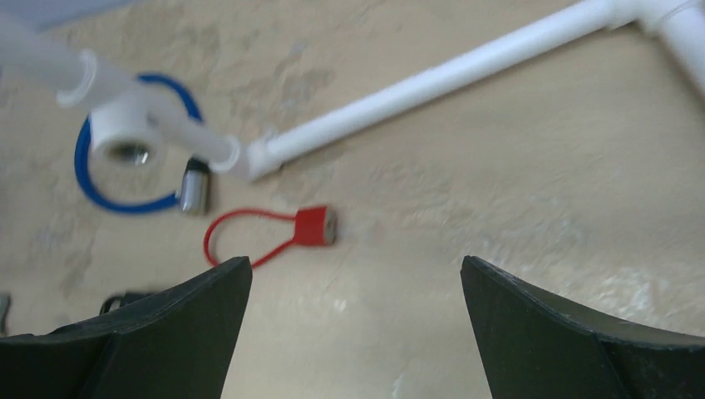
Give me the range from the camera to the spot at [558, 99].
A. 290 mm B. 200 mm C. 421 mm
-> A
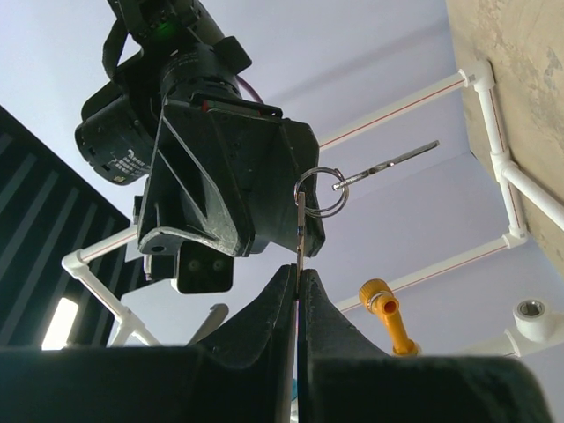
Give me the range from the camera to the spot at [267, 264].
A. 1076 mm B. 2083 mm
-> A
